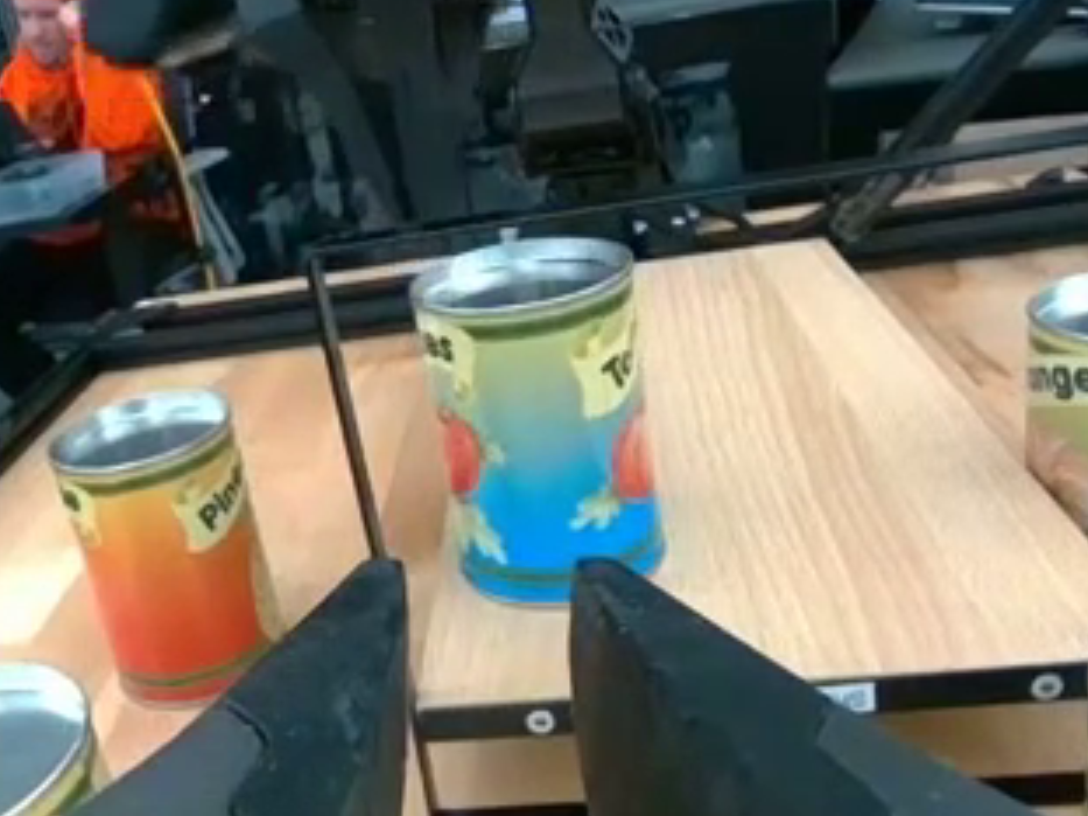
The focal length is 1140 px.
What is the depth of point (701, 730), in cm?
7.2
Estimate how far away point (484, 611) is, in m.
0.357
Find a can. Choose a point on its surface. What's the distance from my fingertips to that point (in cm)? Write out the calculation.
Where the fingertips would meet: at (482, 603), depth ≈ 11.0 cm
Can: at (526, 316), depth ≈ 31.4 cm
Forward = object depth − fingertip depth = 31.4 − 11.0 = 20.4 cm
Right of the fingertips ≈ 3.1 cm
Down from the fingertips ≈ -4.3 cm
Total distance = √(forward² + right² + down²) = √(20.4² + 3.1² + (-4.3)²) = 21.1 cm
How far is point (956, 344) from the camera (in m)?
0.584
